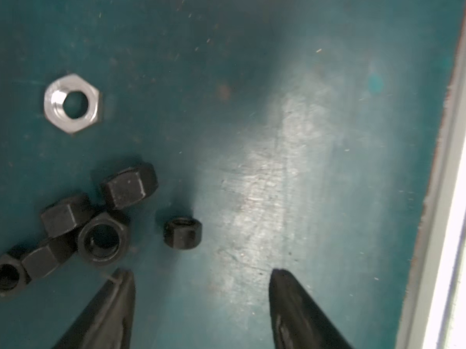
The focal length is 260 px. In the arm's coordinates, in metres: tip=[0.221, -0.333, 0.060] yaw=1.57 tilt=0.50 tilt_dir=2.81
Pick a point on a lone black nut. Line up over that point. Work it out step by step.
Lone black nut: at (182, 232)
Going straight down, the gripper lands at: (191, 247)
Error right in the image ≈ -0.005 m
Error up in the image ≈ 0.008 m
Image right, in the arm's axes = (cos(yaw), sin(yaw)) = (cos(1.57), sin(1.57)) = (0.001, 1.000)
Image up, in the arm's axes = (-sin(yaw), cos(yaw)) = (-1.000, 0.001)
Move = error right · image right + error up · image up = -0.005 · (0.001, 1.000) + 0.008 · (-1.000, 0.001) = (-0.008, -0.005) m
Goal = tip + move = (0.221, -0.333) + (-0.008, -0.005) = (0.213, -0.338) m
Length of the move = √((-0.008)² + (-0.005)²) = 0.009 m
Lined up to begin with (within 0.02 m)? 0.009 < 0.02, so yes
